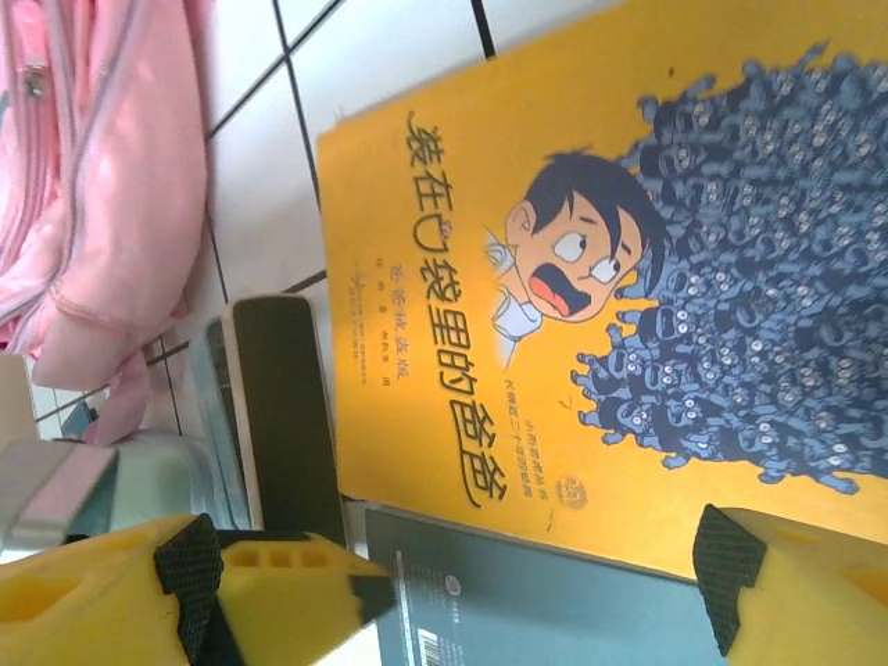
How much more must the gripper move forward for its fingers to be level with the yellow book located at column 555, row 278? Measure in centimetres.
About 7.5 centimetres along the axis.
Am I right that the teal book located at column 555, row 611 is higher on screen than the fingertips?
No.
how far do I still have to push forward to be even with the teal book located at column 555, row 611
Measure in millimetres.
It's 43 millimetres.
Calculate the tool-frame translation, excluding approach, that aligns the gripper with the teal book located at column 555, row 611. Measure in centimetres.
Go 3.2 centimetres to the right and 7.5 centimetres down.
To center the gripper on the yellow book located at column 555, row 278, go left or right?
Right.
